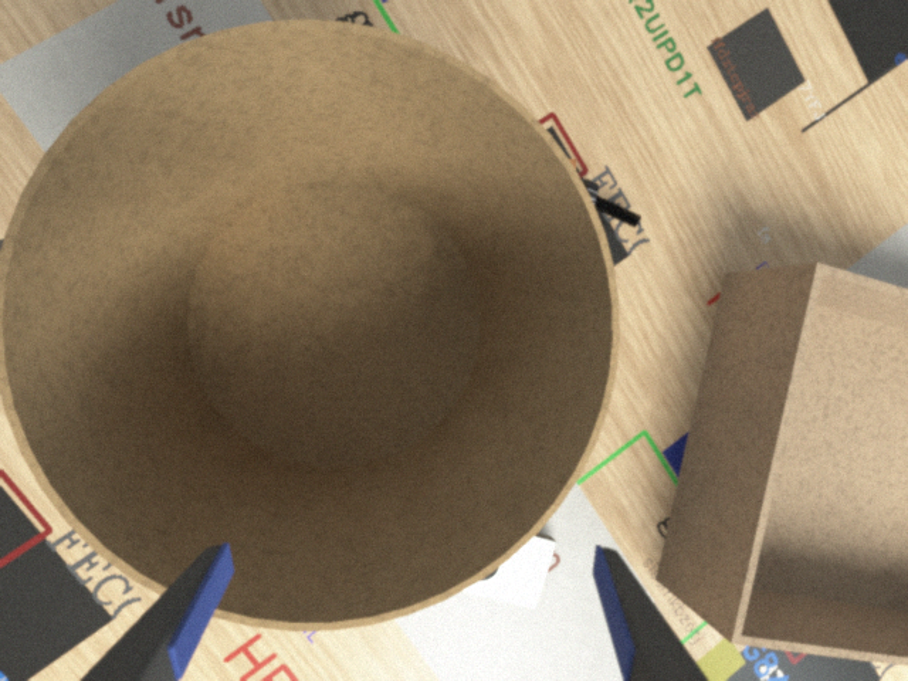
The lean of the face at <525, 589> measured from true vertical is 90°.
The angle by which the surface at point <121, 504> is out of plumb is 2°.
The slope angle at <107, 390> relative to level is 86°.
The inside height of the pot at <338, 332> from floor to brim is 0.14 metres.
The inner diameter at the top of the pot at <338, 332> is 0.18 metres.
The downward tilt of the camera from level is 79°.
